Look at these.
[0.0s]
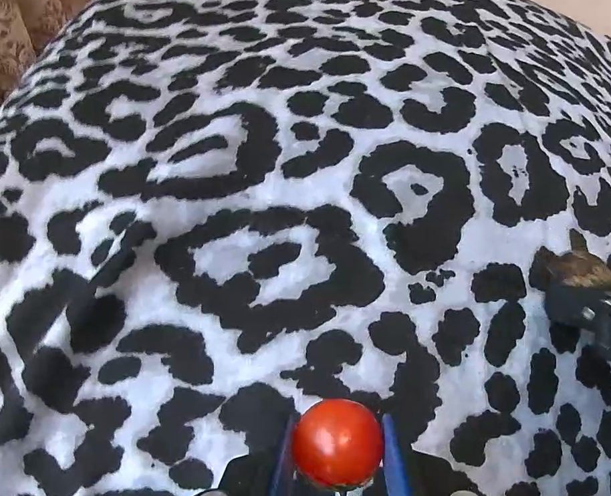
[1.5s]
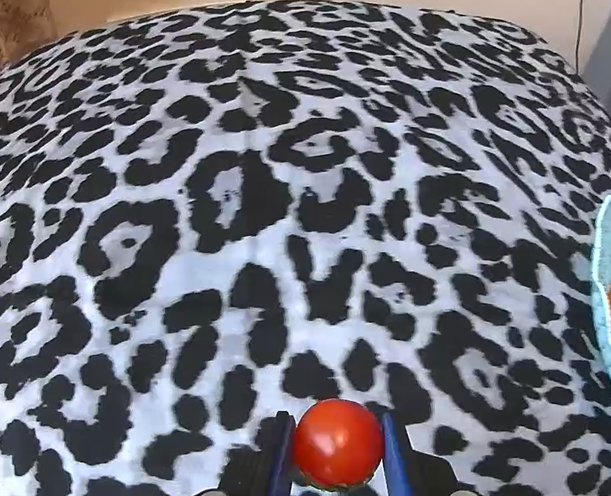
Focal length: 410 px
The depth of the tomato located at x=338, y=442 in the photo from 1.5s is 9.9 cm.
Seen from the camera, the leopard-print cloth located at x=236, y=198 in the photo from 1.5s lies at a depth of 26.1 cm.
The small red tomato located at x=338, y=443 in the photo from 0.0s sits 10.1 cm from the camera.
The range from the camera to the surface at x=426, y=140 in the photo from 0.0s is 23.0 cm.
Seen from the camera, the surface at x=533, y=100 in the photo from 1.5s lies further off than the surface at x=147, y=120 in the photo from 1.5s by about 5.6 cm.
